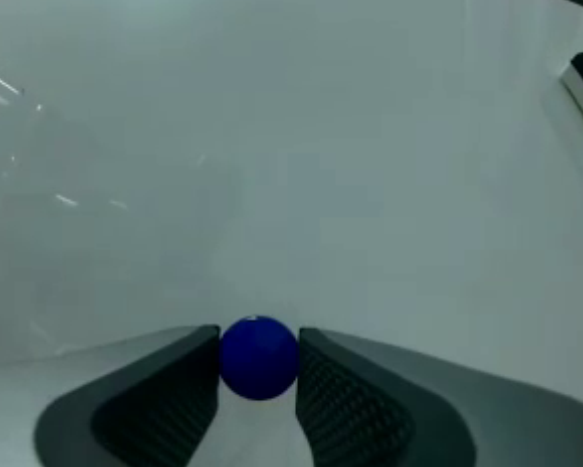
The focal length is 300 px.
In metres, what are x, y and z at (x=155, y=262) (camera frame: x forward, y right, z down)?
(0.178, -0.083, 0.020)

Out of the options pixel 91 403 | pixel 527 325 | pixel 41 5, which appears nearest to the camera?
pixel 91 403

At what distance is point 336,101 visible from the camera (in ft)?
0.655

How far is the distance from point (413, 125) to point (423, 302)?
11.6cm

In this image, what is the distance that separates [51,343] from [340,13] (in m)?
0.341

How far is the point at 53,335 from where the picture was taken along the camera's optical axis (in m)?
0.167

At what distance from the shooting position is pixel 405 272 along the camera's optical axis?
0.576 ft

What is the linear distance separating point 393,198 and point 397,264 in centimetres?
4.1

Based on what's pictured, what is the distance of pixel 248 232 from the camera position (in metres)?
0.181

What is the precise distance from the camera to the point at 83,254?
17.8cm

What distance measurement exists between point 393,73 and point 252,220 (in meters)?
0.153

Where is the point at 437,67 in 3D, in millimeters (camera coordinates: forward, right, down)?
(206, 119, -126)

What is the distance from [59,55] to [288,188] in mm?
277

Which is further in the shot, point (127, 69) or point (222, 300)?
point (127, 69)

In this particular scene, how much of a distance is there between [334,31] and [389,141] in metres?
0.111

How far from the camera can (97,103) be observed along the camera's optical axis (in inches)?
8.04

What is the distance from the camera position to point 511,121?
19.6 centimetres

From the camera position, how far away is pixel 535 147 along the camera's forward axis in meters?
0.191

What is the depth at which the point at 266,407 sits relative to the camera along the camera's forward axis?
0.161m

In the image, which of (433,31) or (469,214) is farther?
(433,31)

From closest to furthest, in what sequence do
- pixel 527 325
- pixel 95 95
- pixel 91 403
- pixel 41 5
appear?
pixel 91 403
pixel 527 325
pixel 95 95
pixel 41 5

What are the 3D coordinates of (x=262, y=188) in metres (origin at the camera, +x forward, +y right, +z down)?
(0.187, -0.018, -0.028)

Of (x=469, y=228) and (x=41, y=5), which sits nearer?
(x=469, y=228)
